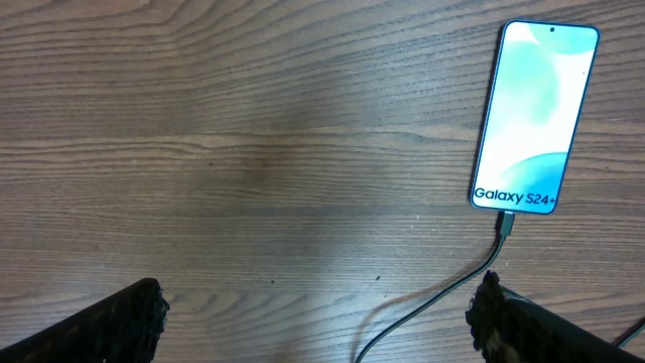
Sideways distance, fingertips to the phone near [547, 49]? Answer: 182 millimeters to the right.
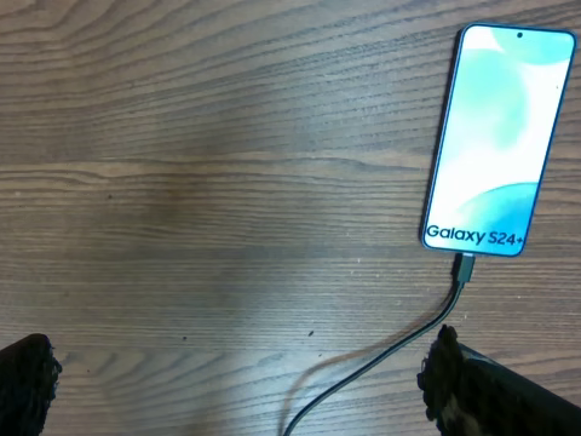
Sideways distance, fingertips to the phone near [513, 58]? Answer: 181 millimeters to the right.
